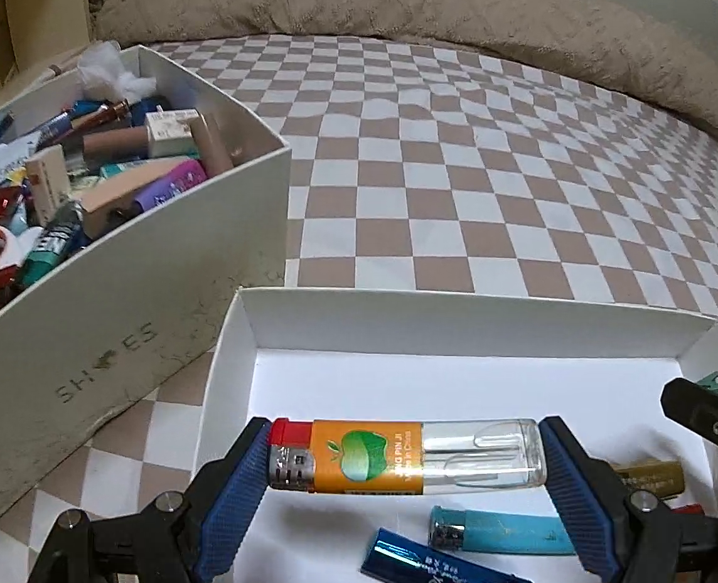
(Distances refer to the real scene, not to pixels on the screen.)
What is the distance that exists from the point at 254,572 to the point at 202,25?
74.2 cm

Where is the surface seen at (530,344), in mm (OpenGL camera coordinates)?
(99, -30, -208)

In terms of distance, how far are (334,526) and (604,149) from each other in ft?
1.697

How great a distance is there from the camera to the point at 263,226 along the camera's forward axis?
0.190m

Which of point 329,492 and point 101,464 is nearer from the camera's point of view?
point 329,492

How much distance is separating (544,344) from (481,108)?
1.106 feet

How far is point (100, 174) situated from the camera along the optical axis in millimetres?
183

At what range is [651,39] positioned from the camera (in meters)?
0.483

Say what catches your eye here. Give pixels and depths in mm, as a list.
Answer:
- checkered bed sheet [531, 173]: 343 mm
- dark blue lighter [445, 572]: 132 mm
- tall white shoe box [110, 323]: 146 mm
- shallow white tray [467, 323]: 197 mm
- teal lighter [499, 531]: 142 mm

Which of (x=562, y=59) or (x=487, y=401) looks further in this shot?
(x=562, y=59)

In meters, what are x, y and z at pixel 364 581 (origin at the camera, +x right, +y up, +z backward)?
(-0.001, -0.131, -0.139)

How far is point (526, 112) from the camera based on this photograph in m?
0.440

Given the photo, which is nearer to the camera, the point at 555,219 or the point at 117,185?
the point at 117,185

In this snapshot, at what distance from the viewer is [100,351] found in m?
0.150

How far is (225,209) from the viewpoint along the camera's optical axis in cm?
16.3

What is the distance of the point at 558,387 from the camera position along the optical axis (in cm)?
20.4

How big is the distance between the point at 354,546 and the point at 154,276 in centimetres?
15.1

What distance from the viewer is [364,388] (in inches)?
7.99
